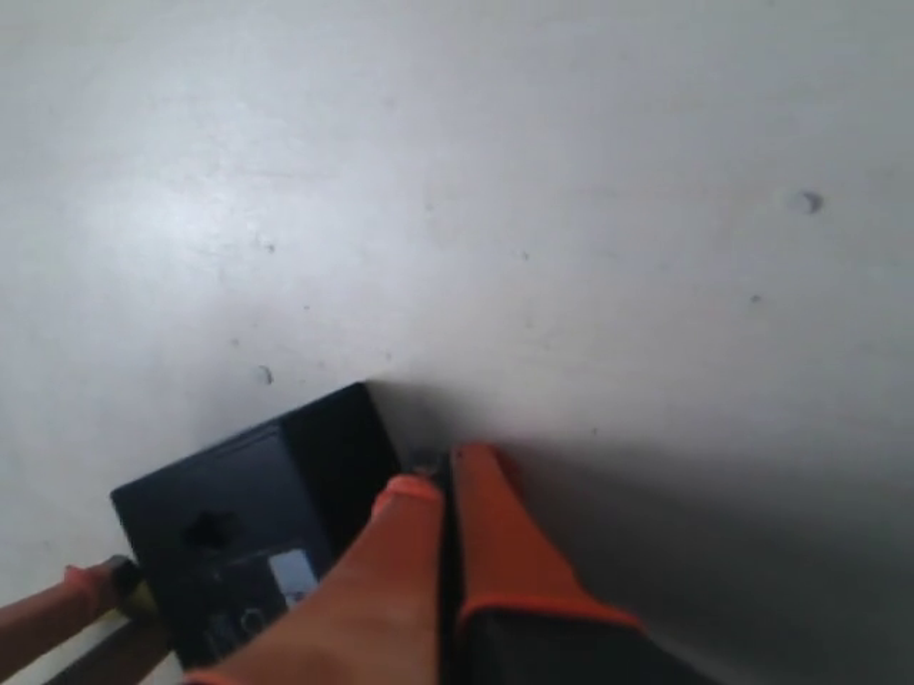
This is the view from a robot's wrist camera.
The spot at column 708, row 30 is 0.00 m above the table.
